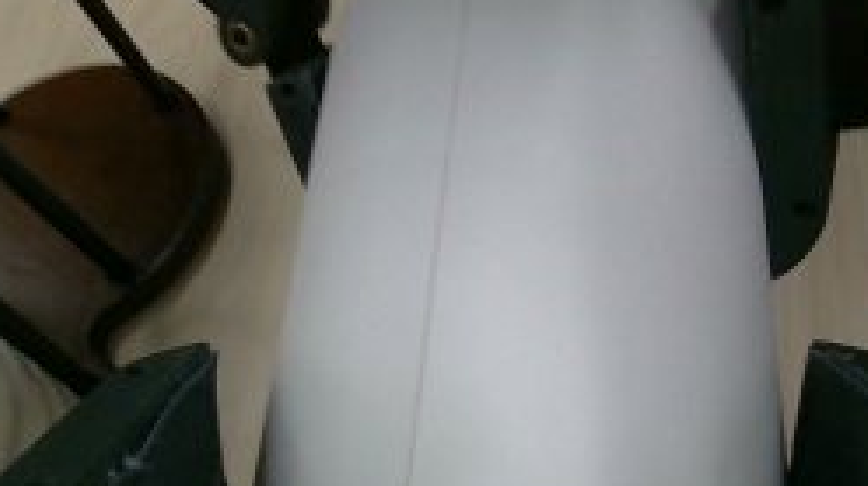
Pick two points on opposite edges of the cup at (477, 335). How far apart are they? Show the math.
Physical size ≈ 5.4 cm
Edges: (285, 335), (771, 335)
Size in the image = 771 - 285 = 486 px
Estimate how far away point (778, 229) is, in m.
0.10
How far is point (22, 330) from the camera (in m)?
0.18
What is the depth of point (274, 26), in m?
0.12
